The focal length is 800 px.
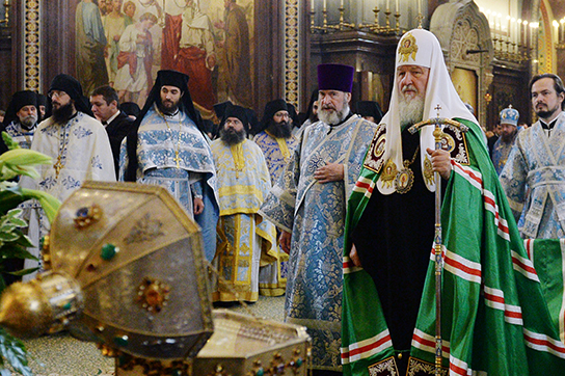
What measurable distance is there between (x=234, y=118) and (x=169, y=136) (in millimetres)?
1325

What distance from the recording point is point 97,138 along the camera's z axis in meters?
6.52

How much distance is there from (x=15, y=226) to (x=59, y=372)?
412 cm

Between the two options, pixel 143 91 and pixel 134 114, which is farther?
pixel 143 91

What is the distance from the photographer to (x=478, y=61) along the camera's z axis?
1191 cm

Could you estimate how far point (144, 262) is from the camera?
1.16m

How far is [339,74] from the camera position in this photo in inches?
194

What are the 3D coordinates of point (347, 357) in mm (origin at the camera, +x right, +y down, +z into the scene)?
(297, 764, 3603)

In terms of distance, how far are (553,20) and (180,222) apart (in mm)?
17207

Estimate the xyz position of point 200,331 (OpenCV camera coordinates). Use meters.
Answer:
(-0.11, 0.20, 1.15)

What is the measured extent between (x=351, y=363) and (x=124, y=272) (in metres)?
2.58

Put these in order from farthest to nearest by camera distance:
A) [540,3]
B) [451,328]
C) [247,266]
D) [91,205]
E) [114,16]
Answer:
[540,3], [114,16], [247,266], [451,328], [91,205]

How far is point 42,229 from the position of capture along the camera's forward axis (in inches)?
248

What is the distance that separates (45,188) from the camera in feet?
20.8

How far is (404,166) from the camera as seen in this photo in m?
3.66

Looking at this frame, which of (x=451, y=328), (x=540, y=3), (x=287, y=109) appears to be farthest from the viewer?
(x=540, y=3)

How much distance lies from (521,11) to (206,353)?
14.9 m

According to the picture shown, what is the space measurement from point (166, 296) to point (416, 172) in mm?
2672

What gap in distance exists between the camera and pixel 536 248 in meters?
4.13

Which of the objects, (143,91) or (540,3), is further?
(540,3)

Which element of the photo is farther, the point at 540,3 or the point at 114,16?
the point at 540,3

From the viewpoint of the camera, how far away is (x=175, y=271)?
3.80 ft

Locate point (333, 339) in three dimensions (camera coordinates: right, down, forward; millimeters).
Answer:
(305, 877, 4651)
